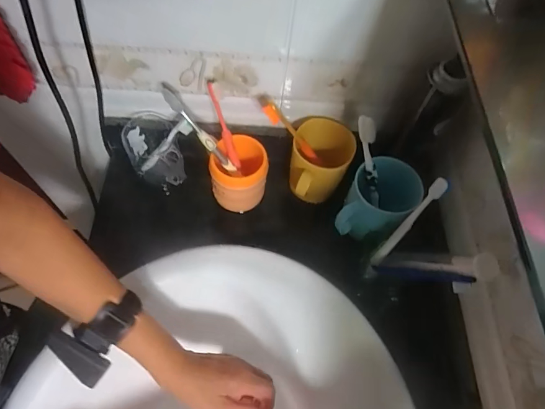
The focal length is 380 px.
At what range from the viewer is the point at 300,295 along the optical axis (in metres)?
0.49

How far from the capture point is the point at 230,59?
0.45m

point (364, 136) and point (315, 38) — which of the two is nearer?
point (364, 136)

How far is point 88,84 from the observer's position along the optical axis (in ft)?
1.62

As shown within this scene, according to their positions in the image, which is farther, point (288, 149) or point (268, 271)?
point (288, 149)

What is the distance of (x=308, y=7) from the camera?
0.45m

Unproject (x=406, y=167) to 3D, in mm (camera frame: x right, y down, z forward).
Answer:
(171, -47, 487)

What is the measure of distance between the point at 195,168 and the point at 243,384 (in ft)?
1.10

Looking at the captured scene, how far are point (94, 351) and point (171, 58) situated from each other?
0.34 m

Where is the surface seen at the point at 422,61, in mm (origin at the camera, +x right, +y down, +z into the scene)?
(174, -167, 445)

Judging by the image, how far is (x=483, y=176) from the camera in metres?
0.42

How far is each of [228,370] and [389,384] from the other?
190mm

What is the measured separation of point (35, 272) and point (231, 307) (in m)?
0.24

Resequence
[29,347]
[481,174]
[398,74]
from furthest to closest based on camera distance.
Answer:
[29,347], [398,74], [481,174]

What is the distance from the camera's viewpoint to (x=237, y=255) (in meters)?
0.51

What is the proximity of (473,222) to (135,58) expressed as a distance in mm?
440

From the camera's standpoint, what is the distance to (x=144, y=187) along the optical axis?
618mm

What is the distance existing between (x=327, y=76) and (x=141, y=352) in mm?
385

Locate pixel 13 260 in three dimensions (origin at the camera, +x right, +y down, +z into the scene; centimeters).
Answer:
(-22.5, 4.9, 32.1)

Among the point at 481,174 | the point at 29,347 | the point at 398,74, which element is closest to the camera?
the point at 481,174

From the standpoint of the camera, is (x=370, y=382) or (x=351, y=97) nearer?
(x=370, y=382)

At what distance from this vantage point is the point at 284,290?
49.8 centimetres

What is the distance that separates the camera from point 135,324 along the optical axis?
14.88 inches
